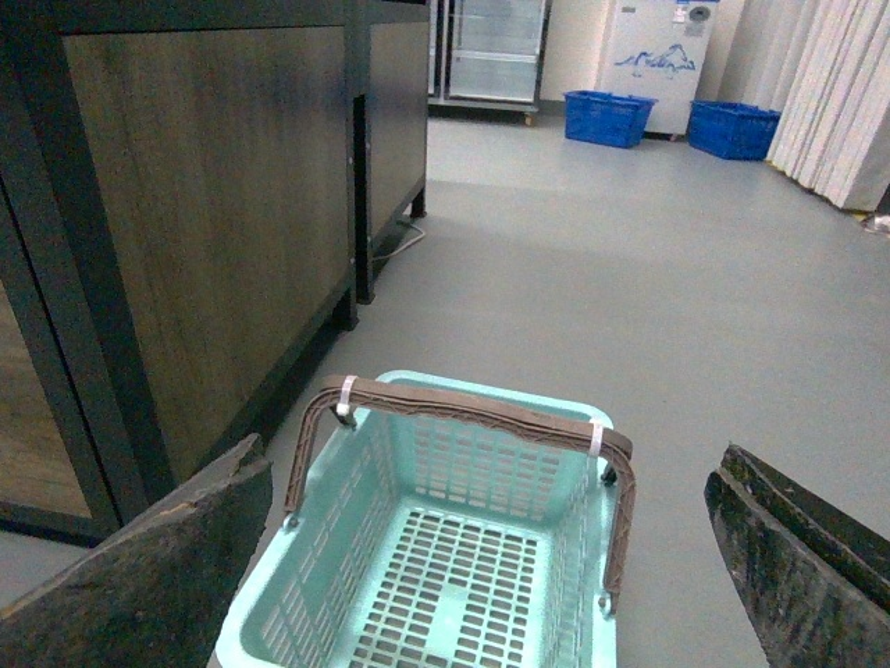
Question: How much space is there between your fingertips and the brown handle? (in inches)
Answer: 13.1 inches

